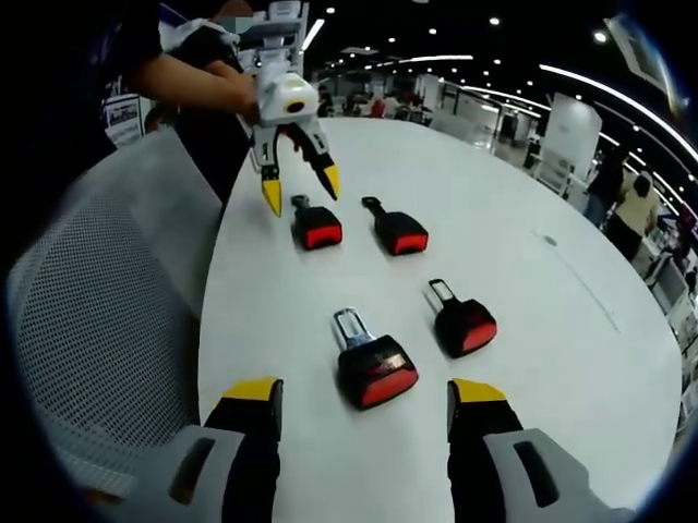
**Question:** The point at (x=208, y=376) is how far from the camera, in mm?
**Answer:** Roughly 155 millimetres.

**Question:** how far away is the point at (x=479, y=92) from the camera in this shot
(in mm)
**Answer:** Its depth is about 3942 millimetres.

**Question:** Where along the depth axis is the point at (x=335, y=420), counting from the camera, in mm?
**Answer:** The camera is 146 millimetres from the point at (x=335, y=420).

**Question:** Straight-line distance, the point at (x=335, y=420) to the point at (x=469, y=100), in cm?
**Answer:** roughly 667.0 centimetres

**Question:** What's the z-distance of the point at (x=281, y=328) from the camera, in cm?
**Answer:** Its depth is about 20.1 centimetres.

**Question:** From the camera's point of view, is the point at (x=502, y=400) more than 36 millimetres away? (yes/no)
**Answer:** yes

